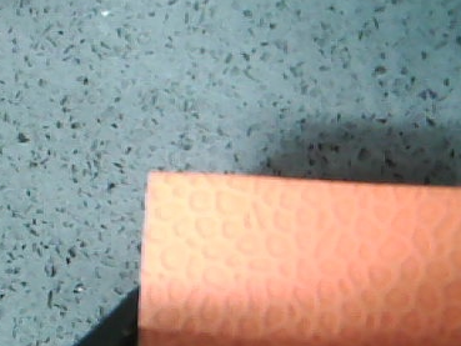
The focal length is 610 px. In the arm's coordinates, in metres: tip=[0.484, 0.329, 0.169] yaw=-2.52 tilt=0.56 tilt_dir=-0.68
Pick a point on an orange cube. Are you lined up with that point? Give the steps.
Orange cube: at (322, 325)
Spot straight below the gripper: (322, 323)
Gap right in the image ≈ 0.004 m
Gap up in the image ≈ 0.002 m
Image right, in the arm's axes = (cos(yaw), sin(yaw)) = (cos(-2.52), sin(-2.52)) = (-0.813, -0.582)
Image up, in the arm's axes = (-sin(yaw), cos(yaw)) = (0.582, -0.813)
Move = gap right * image right + gap up * image up = 0.004 * (-0.813, -0.582) + 0.002 * (0.582, -0.813) = (-0.002, -0.004) m
Target = tip + move = (0.484, 0.329) + (-0.002, -0.004) = (0.482, 0.325) m
Distance to move = sqrt((-0.002)^2 + (-0.004)^2) = 0.004 m
Lined up (within 0.02 m)? 0.004 < 0.02, so yes
